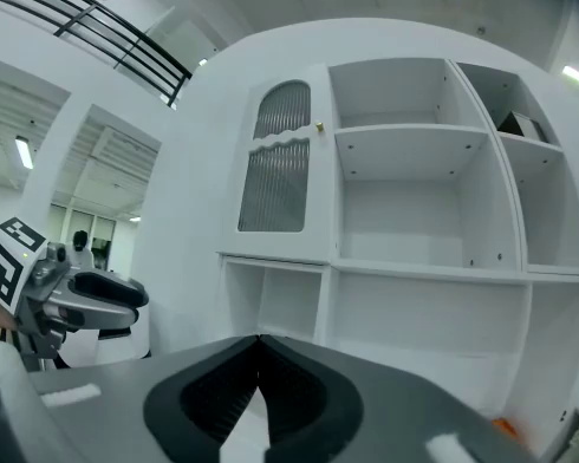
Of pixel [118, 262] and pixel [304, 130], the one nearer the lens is pixel [304, 130].
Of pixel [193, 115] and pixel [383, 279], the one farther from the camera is pixel [193, 115].
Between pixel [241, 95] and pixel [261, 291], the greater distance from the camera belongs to pixel [241, 95].
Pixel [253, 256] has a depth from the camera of 46.2 centimetres.
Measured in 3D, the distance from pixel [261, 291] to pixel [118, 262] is 626.5 centimetres.
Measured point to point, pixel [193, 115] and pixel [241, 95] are 65.2 centimetres apart.
